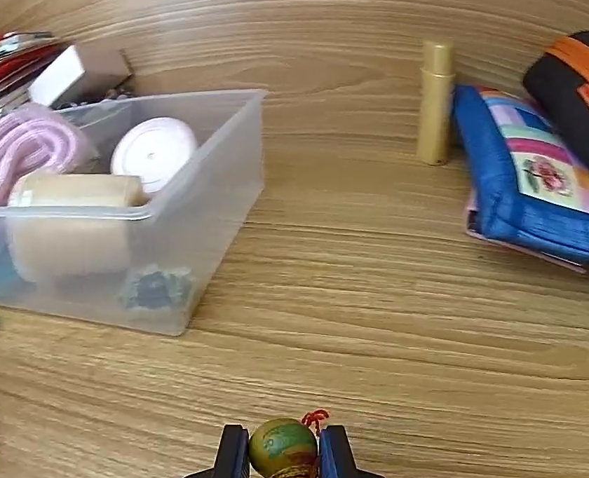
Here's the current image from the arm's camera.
the spot at (341, 409) compared to the spot at (415, 184), nearer:
the spot at (341, 409)
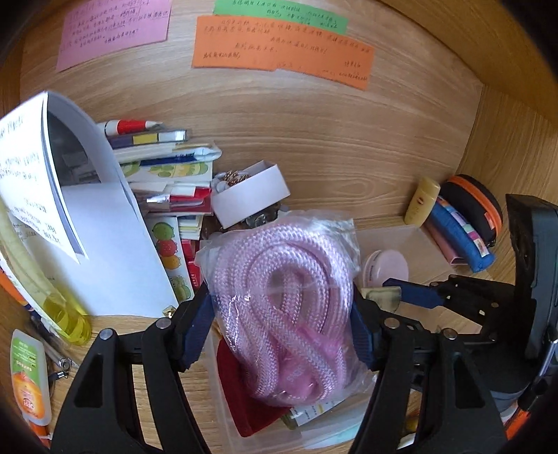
the spot at (217, 397) compared to the spot at (313, 188), nearer:
the spot at (217, 397)
